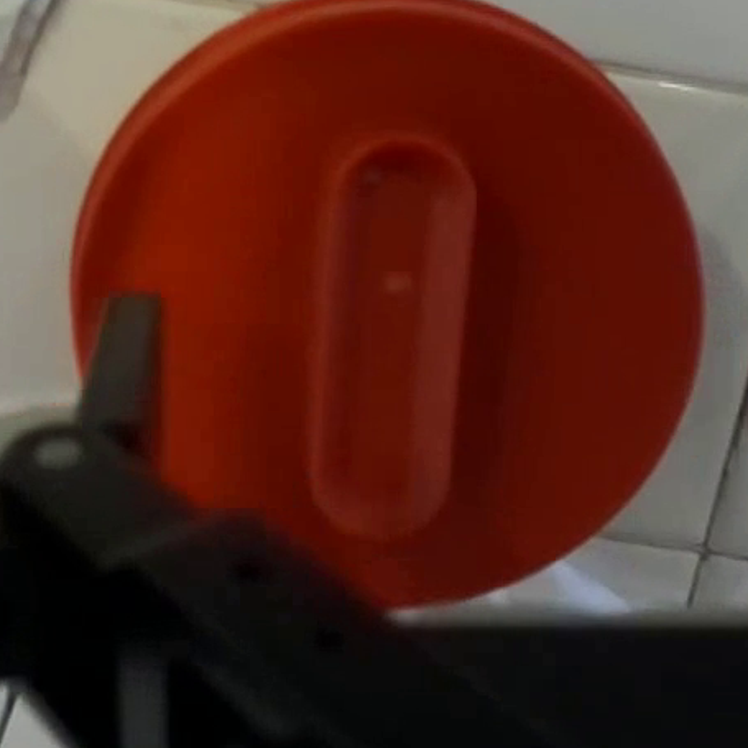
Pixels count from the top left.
The handle at (397,227) measures 1.0 inches across.
The z-distance from the camera to the handle at (397,227) is 8.2 inches.
At full length, the handle at (397,227) measures close to 2.9 inches.
